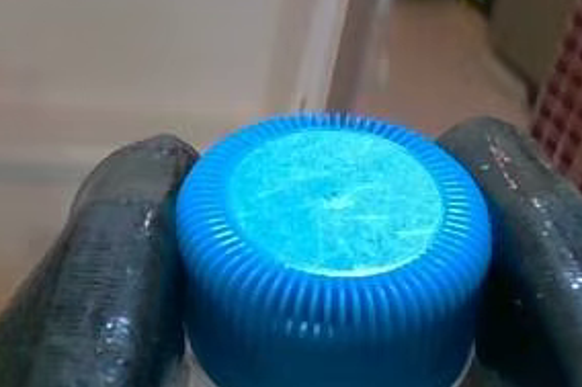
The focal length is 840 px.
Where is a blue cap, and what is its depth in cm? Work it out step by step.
Location: (333, 228)
Endpoints: (187, 273), (484, 273)
Size in the image = 484 − 187 = 297 px
Actual size ≈ 2.5 cm
Distance from the camera = focal length × actual size / size in the image = 840 × 2.5 / 297 = 7.1 cm
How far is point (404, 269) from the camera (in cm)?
6.9
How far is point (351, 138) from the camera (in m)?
0.09
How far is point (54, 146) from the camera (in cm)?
58.7
